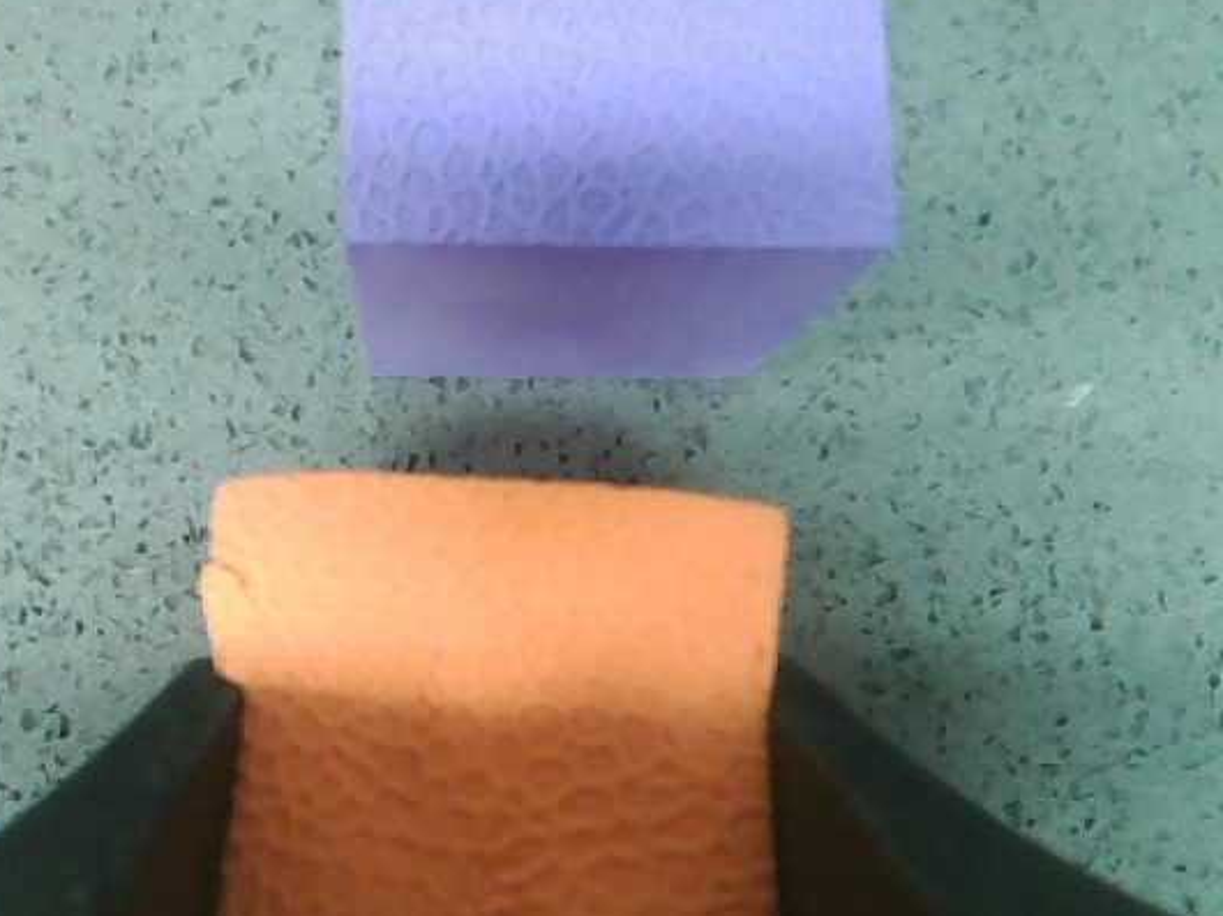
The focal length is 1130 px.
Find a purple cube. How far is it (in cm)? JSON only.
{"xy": [617, 167], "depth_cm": 12.3}
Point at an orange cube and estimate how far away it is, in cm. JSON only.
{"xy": [499, 732], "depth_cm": 10.1}
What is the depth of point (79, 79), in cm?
18.5
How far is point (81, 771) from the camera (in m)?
0.091
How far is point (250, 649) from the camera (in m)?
0.106
